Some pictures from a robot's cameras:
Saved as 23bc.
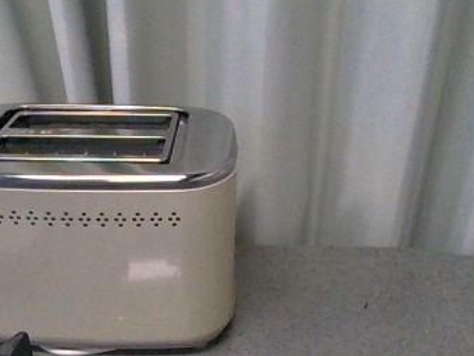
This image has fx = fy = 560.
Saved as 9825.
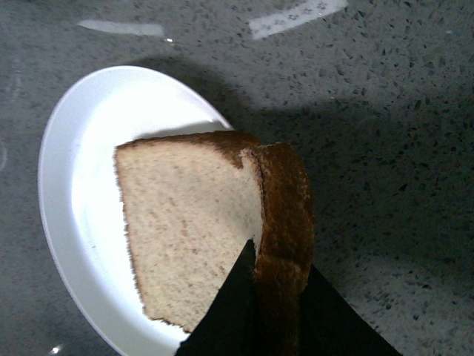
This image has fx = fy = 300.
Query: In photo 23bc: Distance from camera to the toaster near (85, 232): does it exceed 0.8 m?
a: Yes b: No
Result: b
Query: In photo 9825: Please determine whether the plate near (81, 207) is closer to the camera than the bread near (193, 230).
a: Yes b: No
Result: b
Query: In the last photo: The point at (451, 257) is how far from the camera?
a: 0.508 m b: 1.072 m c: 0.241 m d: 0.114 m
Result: d
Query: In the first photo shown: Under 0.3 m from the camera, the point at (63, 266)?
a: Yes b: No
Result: b
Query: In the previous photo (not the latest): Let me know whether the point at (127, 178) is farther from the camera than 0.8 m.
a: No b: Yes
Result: a
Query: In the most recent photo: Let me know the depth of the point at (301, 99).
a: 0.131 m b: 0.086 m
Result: a
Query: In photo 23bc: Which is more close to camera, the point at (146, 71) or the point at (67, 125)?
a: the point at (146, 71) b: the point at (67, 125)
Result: b
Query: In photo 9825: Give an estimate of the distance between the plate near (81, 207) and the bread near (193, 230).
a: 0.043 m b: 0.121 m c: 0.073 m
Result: b
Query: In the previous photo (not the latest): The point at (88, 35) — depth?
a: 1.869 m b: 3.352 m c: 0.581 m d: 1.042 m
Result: c
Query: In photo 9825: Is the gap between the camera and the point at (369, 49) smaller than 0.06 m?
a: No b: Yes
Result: a
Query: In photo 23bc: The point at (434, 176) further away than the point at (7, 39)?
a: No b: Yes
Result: b
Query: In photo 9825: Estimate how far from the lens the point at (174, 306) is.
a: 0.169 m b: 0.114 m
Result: a
